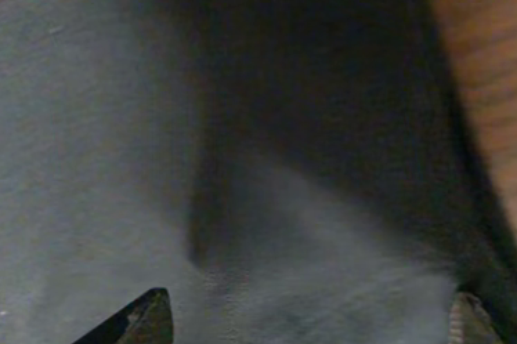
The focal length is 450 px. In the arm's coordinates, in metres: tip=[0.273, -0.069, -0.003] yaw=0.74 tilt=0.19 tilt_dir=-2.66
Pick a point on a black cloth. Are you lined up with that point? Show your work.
Black cloth: at (286, 191)
Going straight down, the gripper lands at: (319, 292)
Gap right in the image ≈ -0.008 m
Gap up in the image ≈ 0.026 m
Image right, in the arm's axes = (cos(yaw), sin(yaw)) = (cos(0.74), sin(0.74)) = (0.738, 0.674)
Image up, in the arm's axes = (-sin(yaw), cos(yaw)) = (-0.674, 0.738)
Move = gap right × image right + gap up × image up = -0.008 × (0.738, 0.674) + 0.026 × (-0.674, 0.738) = (-0.023, 0.014) m
Target = tip + move = (0.273, -0.069) + (-0.023, 0.014) = (0.250, -0.055) m
Distance to move = √((-0.023)² + 0.014²) = 0.027 m
Lined up (within 0.02 m)? 0.027 ≥ 0.02, so no
